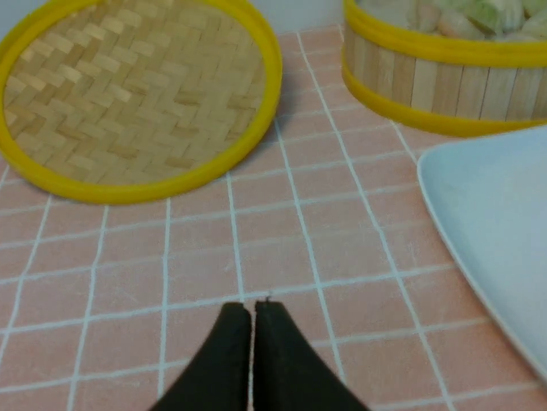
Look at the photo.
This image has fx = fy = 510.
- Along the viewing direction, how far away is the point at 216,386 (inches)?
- approx. 3.1 inches
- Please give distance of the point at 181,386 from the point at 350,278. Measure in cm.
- approx. 24.7 centimeters
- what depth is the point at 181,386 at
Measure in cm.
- approx. 7.9 centimeters
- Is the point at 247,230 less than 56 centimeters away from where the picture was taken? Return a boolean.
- true
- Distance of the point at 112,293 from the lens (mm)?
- approx. 319 millimeters
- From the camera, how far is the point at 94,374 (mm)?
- approx. 276 millimeters
